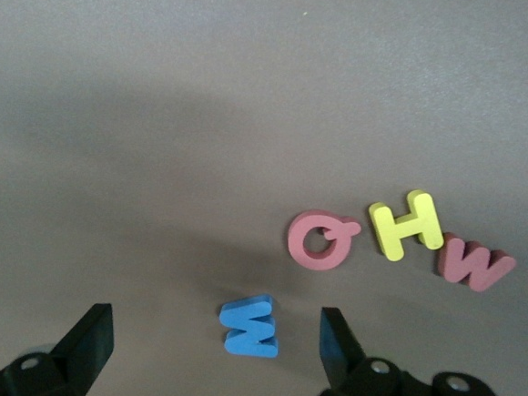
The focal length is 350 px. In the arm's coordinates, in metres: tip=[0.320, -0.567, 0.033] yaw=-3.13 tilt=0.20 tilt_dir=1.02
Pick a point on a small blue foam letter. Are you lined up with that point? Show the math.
Small blue foam letter: pixel (251, 339)
Where the gripper would land: (229, 279)
Error right in the image ≈ 0.014 m
Error up in the image ≈ -0.035 m
Image right, in the arm's axes = (cos(yaw), sin(yaw)) = (cos(-3.13), sin(-3.13)) = (-1.000, -0.012)
Image up, in the arm's axes = (-sin(yaw), cos(yaw)) = (0.012, -1.000)
Move = error right × image right + error up × image up = 0.014 × (-1.000, -0.012) + (-0.035) × (0.012, -1.000) = (-0.014, 0.035) m
Goal = tip + move = (0.320, -0.567) + (-0.014, 0.035) = (0.306, -0.532) m
Distance to move = √((-0.014)² + 0.035²) = 0.038 m
Lined up (within 0.02 m)? 0.038 ≥ 0.02, so no
